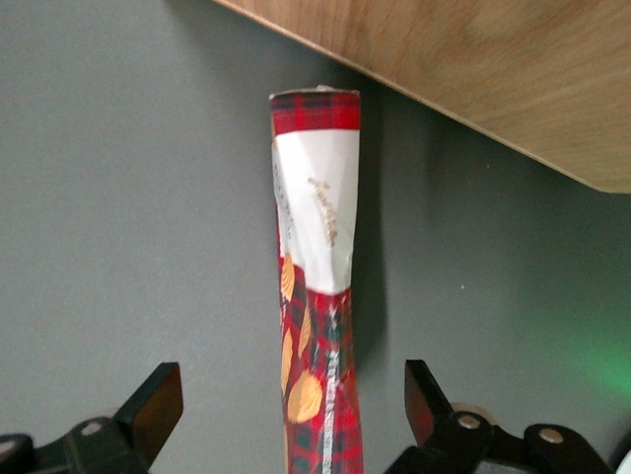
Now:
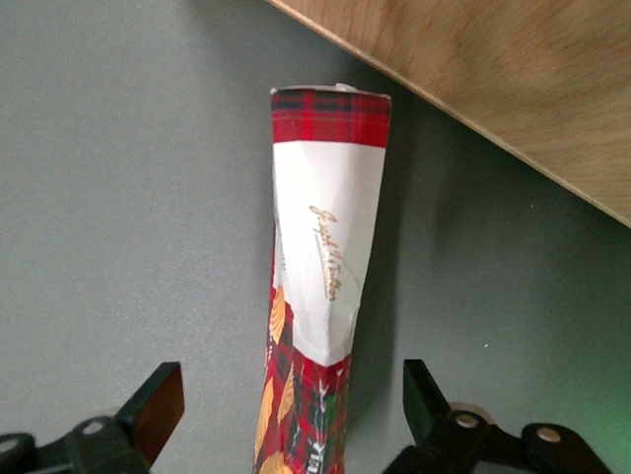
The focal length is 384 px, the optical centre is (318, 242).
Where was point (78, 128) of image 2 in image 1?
[100, 141]
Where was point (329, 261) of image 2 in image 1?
[327, 217]
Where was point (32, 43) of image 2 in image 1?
[54, 73]
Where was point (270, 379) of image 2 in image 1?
[287, 330]
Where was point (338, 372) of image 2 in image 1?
[342, 299]
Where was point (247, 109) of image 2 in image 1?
[242, 109]
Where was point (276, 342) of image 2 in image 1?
[289, 299]
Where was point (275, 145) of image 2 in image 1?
[277, 137]
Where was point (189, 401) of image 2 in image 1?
[218, 363]
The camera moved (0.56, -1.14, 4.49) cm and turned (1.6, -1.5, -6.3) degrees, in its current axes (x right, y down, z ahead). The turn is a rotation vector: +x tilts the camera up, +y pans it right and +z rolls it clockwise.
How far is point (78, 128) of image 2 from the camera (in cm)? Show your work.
In image 1: (100, 141)
Lens distortion: small
Without the rotation = (100, 141) rotated by (-1.6, 1.5, 6.3) degrees = (126, 131)
Disparity in x = 126 - 78 = 48 px
Pixels from centre = 126 - 318 = -192 px
Depth = (focal length * move right - pixels from centre * move ahead) / disparity = (384 * 0.56 - (-192) * 4.49) / 48 = (215.04 - (-862.08)) / 48 = 1077.12 / 48 = 22.4 cm
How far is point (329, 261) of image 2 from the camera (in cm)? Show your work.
In image 1: (327, 217)
Lens distortion: small
Without the rotation = (327, 217) rotated by (-1.6, 1.5, 6.3) degrees = (339, 229)
Disparity in y = 229 - 261 = -32 px
Pixels from centre = 229 - 242 = -13 px
Depth = (focal length * move down - pixels from centre * move ahead) / disparity = (384 * (-1.14) - (-13) * 4.49) / (-32) = (-437.76 - (-58.37)) / (-32) = -379.39 / (-32) = 11.9 cm
